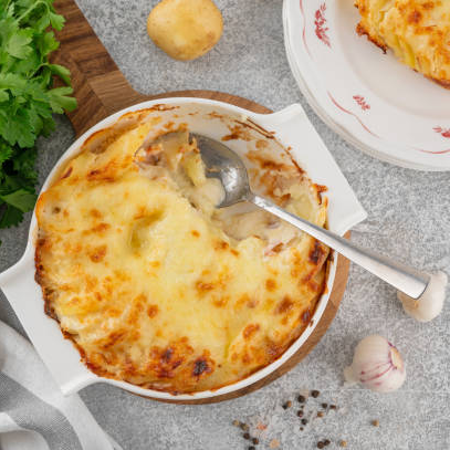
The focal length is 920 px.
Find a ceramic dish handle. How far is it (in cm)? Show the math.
Pixel: (42, 325)
Opposite edges: (10, 268), (77, 389)
Span in the image = √((77 − 10)² + (389 − 268)²) = 138 px
Physical span ≈ 11.3 cm
Depth = focal length × physical span ÷ span in the image = 920 × 11.3 ÷ 138 = 75.3 cm
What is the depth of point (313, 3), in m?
0.864
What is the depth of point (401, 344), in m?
0.906
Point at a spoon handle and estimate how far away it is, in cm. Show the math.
Pixel: (354, 252)
Opposite edges: (250, 197), (425, 288)
Span in the image = √((425 − 250)² + (288 − 197)²) = 197 px
Physical span ≈ 16.1 cm
Depth = focal length × physical span ÷ span in the image = 920 × 16.1 ÷ 197 = 75.2 cm
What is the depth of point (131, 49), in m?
0.877
